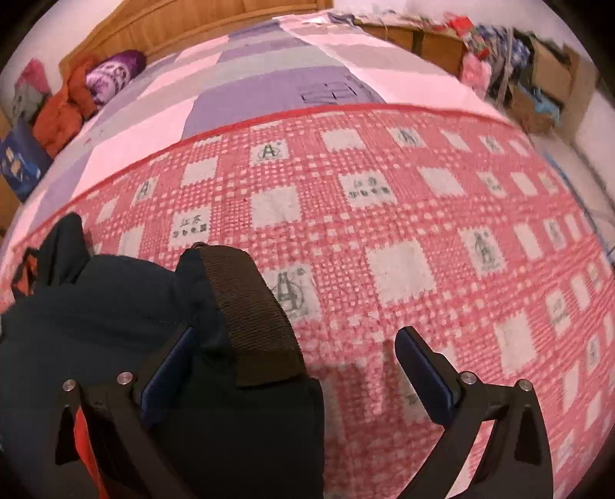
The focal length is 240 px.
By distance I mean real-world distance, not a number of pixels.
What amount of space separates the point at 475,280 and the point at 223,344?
0.582ft

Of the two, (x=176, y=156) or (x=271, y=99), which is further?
(x=271, y=99)

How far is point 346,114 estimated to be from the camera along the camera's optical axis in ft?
0.86

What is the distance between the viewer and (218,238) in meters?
0.19

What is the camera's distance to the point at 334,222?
0.591 ft

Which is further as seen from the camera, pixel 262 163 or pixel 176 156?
pixel 176 156

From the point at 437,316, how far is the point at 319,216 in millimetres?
116

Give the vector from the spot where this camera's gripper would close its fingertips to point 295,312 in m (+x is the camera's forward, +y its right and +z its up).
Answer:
(0.021, -0.006, 0.001)

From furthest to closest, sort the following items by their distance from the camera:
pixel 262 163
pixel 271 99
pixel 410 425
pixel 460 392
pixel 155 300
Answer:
pixel 271 99 → pixel 262 163 → pixel 155 300 → pixel 410 425 → pixel 460 392

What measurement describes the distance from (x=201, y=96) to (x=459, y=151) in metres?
0.47

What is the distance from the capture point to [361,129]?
0.24 metres

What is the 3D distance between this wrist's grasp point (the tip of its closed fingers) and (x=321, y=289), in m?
0.03

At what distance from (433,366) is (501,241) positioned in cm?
16.1

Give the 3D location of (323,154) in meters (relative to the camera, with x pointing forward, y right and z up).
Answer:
(0.221, 0.021, 0.105)

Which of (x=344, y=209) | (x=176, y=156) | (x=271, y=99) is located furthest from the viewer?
(x=271, y=99)

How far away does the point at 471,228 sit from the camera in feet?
0.54

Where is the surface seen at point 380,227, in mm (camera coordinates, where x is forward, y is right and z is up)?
(173, 60, 24)

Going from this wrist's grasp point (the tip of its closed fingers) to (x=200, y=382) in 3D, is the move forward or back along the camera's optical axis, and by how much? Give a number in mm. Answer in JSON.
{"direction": "back", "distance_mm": 28}

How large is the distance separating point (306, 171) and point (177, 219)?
13.4 cm

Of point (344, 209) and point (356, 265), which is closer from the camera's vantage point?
point (356, 265)

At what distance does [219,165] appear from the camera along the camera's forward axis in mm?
235

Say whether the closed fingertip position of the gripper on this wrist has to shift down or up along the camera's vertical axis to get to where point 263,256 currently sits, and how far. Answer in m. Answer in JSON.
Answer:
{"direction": "up", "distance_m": 0.037}

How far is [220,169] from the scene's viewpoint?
23.0 centimetres

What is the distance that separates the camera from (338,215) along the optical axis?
0.18m

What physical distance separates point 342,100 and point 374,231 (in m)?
0.24

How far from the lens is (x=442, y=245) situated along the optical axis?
0.16m

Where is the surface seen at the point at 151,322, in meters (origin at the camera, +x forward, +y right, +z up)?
(0.130, -0.102, -0.044)
